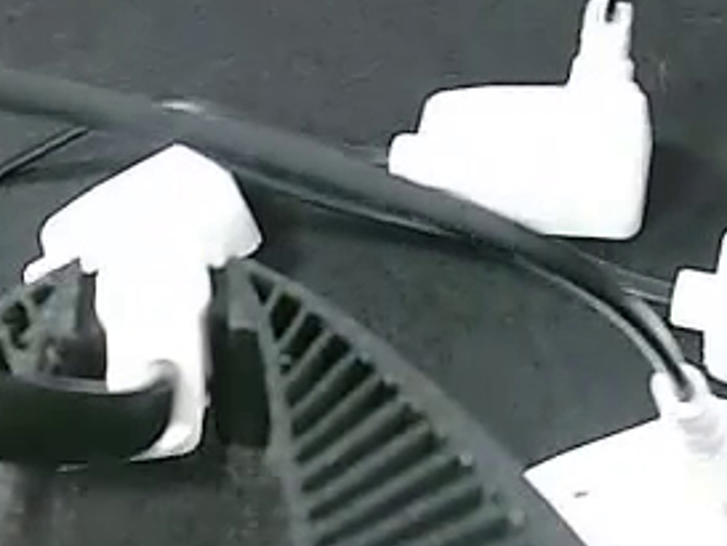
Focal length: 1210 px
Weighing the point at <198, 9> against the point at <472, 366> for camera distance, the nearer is the point at <472, 366>.
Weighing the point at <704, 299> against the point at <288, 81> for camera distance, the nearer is the point at <704, 299>.
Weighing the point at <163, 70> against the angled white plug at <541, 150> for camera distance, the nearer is the angled white plug at <541, 150>.
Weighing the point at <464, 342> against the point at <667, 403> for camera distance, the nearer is the point at <667, 403>.
